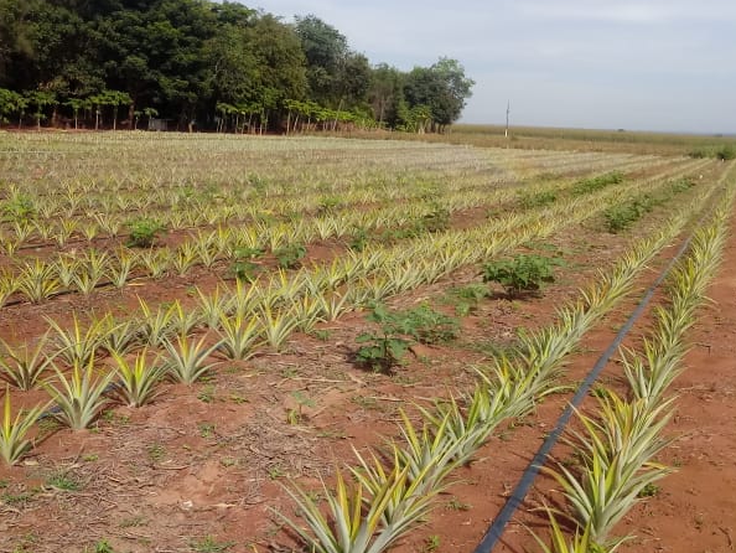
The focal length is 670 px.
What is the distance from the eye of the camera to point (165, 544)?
2833mm

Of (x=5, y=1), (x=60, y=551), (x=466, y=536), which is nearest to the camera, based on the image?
(x=60, y=551)

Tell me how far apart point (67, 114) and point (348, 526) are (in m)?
46.6

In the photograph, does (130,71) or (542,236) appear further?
(130,71)

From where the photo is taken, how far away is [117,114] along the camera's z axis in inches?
1701

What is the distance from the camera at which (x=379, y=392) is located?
15.5 ft

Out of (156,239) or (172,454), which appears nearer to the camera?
(172,454)

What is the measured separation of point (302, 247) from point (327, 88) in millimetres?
67840

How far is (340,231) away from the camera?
10.5 meters

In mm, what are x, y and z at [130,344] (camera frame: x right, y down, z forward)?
(-1908, 541, 5180)

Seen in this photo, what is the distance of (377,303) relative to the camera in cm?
644

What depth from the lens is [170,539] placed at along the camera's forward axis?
9.43 ft

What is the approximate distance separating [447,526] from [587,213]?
12.5 metres

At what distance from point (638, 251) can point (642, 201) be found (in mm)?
6841

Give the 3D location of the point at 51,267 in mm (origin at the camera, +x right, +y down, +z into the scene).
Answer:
(-3230, -96, 6560)

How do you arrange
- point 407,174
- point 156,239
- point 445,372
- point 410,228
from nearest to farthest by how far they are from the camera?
1. point 445,372
2. point 156,239
3. point 410,228
4. point 407,174

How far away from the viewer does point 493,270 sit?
24.9ft

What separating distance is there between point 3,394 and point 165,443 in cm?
127

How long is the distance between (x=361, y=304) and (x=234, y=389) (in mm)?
2420

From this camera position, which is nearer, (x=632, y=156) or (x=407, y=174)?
(x=407, y=174)

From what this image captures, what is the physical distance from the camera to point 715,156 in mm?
56540

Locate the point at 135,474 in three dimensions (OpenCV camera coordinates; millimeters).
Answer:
(-1224, 1038, 3353)

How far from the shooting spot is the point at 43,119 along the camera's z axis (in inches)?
1628
